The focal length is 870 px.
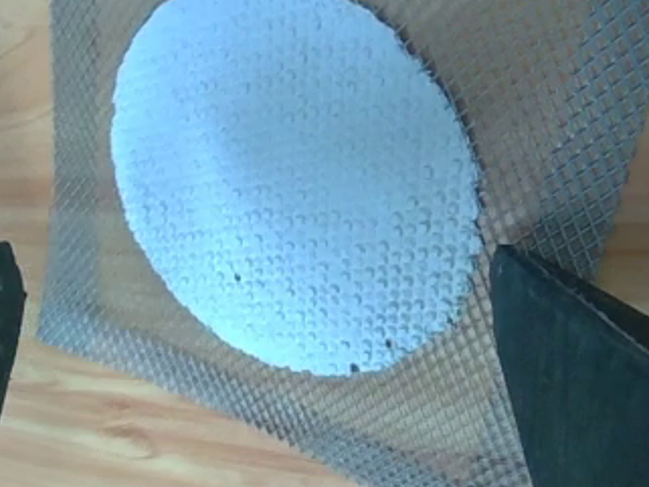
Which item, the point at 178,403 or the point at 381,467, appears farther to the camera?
the point at 178,403

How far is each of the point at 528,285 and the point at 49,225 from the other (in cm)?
12.6

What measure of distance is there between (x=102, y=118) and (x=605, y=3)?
11.0 cm

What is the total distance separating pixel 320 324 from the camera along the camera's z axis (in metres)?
0.180

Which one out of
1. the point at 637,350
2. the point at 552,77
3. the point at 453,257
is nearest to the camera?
the point at 637,350

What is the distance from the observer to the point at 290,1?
153mm

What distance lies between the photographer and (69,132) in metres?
0.197

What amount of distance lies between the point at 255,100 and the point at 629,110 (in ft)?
0.224

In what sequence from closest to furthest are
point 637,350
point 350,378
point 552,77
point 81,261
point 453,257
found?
point 637,350 < point 552,77 < point 453,257 < point 350,378 < point 81,261

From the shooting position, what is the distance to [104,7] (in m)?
0.176

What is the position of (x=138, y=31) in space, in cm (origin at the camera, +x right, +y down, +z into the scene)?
(-3.8, -4.4, 17.4)

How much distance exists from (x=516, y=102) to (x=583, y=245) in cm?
2.6

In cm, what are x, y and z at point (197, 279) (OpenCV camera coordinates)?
(-2.9, 0.8, 19.4)

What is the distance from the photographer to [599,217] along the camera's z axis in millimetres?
142

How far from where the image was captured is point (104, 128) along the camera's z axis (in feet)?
0.624

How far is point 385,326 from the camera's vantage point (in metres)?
0.172

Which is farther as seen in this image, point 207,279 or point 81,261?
point 81,261

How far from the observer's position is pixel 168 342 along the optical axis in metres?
0.208

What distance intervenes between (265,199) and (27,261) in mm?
84

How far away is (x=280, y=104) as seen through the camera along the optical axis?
16.3 centimetres

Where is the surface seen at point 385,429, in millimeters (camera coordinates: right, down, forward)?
(12, 38, 184)

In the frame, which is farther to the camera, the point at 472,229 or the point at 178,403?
the point at 178,403

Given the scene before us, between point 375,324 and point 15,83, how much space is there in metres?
0.102
